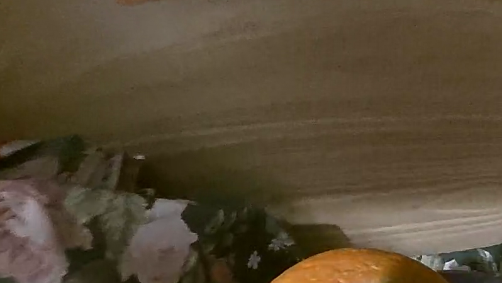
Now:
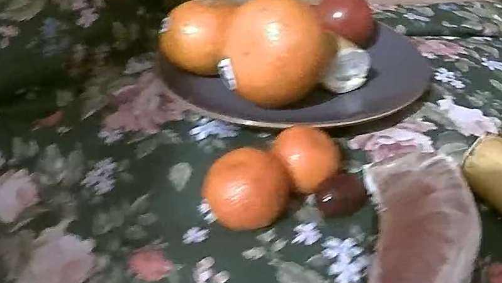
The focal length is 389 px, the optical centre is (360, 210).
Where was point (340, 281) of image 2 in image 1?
out of view
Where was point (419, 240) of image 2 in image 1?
out of view
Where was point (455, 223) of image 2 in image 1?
out of view
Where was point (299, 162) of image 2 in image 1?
out of view
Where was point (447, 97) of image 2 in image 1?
out of view
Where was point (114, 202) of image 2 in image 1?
out of view
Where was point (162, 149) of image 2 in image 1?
out of view
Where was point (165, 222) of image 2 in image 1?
out of view
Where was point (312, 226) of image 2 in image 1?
out of view
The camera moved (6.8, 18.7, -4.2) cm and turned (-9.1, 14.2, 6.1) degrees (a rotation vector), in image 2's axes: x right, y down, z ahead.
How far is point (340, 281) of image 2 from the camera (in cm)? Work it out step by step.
Match in image 1: out of view, so can't triangulate
Depth by eye ≈ 15.4 cm
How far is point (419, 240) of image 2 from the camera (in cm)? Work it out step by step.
Match in image 1: out of view, so can't triangulate
Depth by eye ≈ 15.3 cm
